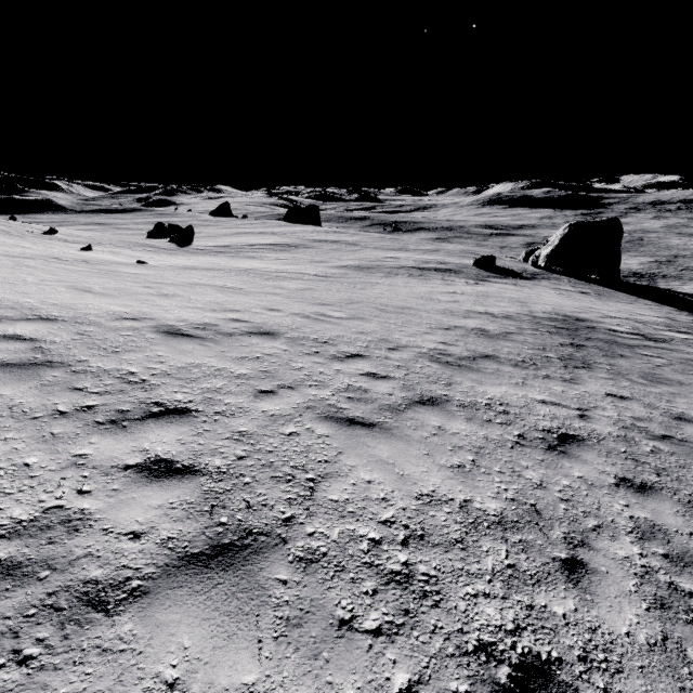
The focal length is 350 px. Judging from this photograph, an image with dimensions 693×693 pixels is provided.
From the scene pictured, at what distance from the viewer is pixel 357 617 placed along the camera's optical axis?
7.94 ft

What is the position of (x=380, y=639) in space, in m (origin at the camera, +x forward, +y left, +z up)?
(2.32, -0.23, -1.96)

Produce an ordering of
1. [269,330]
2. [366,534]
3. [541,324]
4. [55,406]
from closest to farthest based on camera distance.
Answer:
[366,534]
[55,406]
[269,330]
[541,324]

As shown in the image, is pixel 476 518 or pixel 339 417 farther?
pixel 339 417

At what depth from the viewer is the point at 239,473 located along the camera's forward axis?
350cm

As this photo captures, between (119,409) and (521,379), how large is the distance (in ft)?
25.9

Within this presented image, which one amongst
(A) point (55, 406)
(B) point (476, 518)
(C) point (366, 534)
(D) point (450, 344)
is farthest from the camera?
(D) point (450, 344)

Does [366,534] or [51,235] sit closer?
[366,534]

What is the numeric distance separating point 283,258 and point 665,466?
30135 mm

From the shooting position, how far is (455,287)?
22141mm

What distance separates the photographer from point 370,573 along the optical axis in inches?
109

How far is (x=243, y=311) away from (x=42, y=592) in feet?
26.8

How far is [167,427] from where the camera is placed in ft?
13.0

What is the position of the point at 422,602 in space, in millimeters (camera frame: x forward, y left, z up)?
(2627, -579, -1941)

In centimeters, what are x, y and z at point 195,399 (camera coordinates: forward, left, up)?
(468, 204, -71)

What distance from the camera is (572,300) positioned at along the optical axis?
75.0 ft

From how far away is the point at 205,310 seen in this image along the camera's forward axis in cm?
926

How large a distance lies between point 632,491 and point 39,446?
6.98m

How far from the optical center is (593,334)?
14.4 m

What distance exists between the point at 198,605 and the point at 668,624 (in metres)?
3.80

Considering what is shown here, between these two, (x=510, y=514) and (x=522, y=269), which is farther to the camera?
(x=522, y=269)

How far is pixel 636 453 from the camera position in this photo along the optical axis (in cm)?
558

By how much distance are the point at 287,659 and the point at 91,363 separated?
4789 mm
